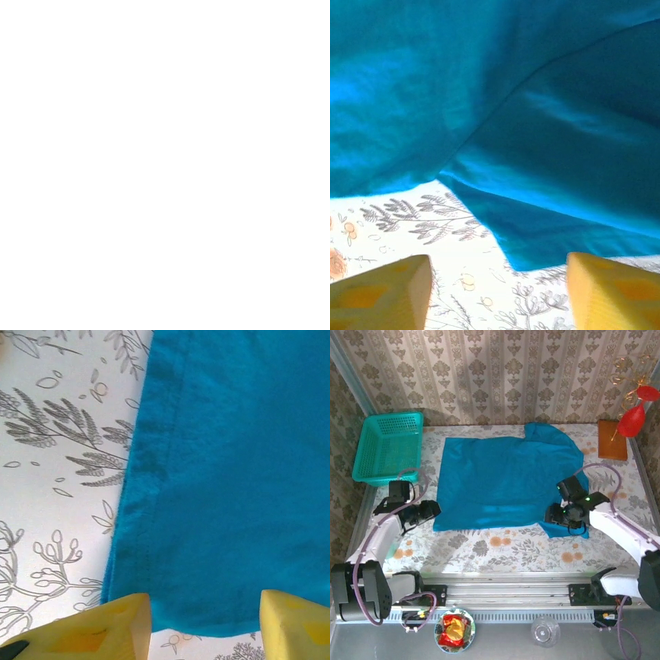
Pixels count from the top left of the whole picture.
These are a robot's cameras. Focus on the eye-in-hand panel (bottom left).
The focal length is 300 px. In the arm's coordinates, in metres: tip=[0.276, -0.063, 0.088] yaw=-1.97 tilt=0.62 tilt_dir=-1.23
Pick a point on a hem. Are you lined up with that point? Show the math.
Hem: at (198, 619)
Spot straight below the gripper: (141, 557)
Offset right in the picture ≈ 0.033 m
Offset up in the picture ≈ -0.042 m
Picture right, in the arm's axes = (cos(yaw), sin(yaw)) = (cos(-1.97), sin(-1.97)) = (-0.389, -0.921)
Picture up, in the arm's axes = (-sin(yaw), cos(yaw)) = (0.921, -0.389)
Move = offset right × picture right + offset up × picture up = 0.033 × (-0.389, -0.921) + (-0.042) × (0.921, -0.389) = (-0.052, -0.014) m
New position = tip + move = (0.276, -0.063) + (-0.052, -0.014) = (0.224, -0.077) m
Distance to move = √((-0.052)² + (-0.014)²) = 0.054 m
Lined up (within 0.02 m)? 0.054 ≥ 0.02, so no
